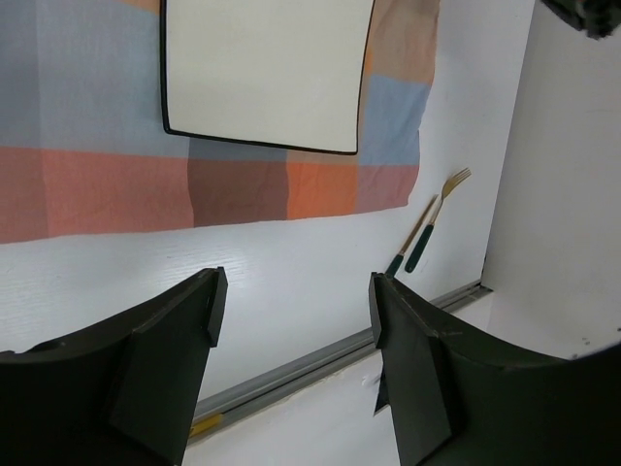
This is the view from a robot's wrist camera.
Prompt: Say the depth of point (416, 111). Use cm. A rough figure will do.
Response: Approximately 48 cm.

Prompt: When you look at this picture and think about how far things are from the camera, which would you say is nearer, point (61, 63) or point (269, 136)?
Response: point (61, 63)

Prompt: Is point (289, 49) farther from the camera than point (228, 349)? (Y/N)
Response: N

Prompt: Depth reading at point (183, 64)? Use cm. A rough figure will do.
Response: 29 cm from the camera.

